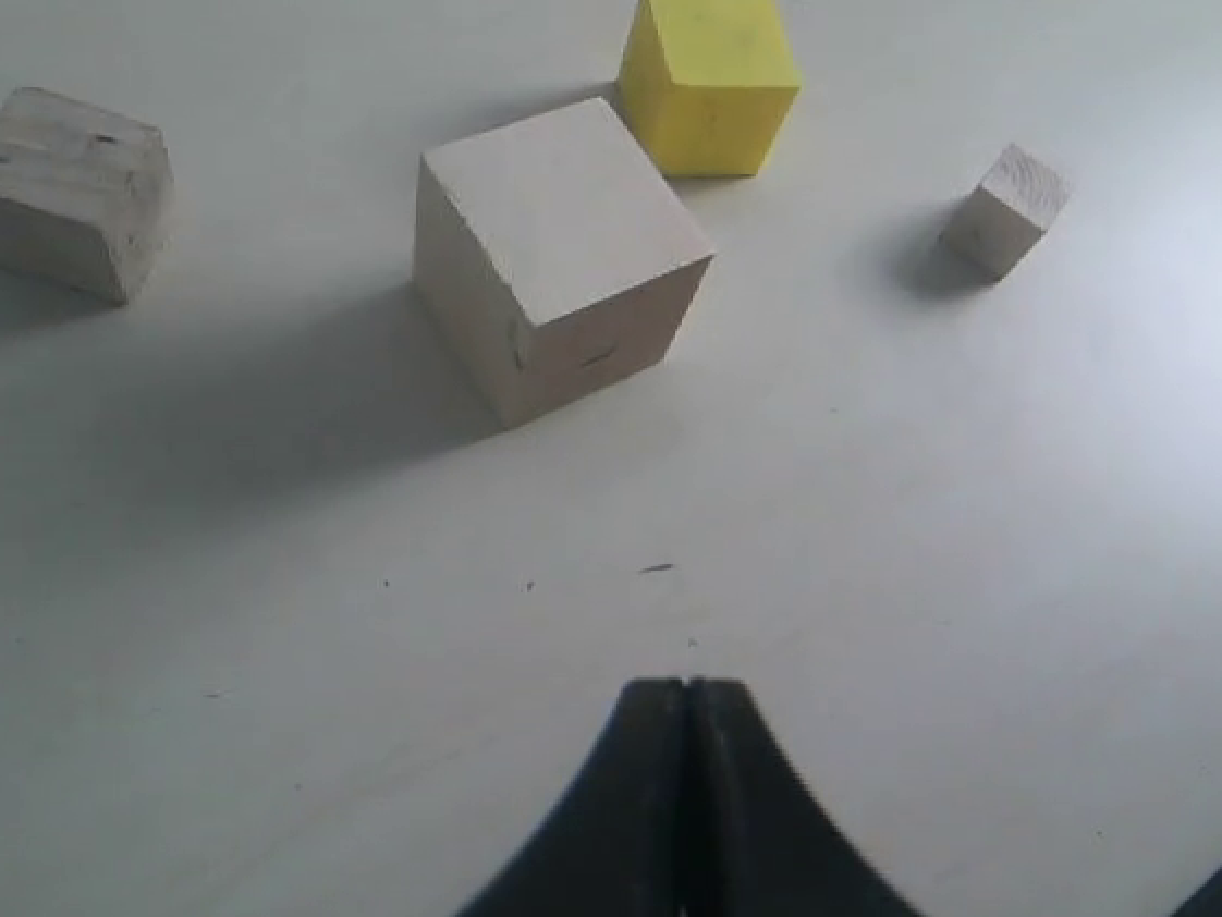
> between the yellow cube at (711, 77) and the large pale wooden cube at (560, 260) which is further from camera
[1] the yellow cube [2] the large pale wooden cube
1
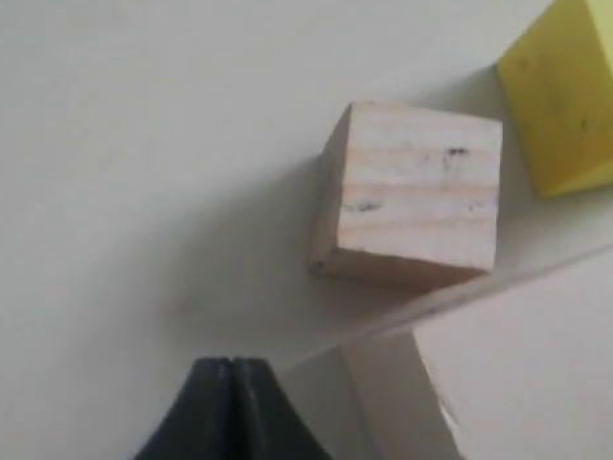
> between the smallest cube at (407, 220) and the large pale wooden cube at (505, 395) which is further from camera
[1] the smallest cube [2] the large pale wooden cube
1
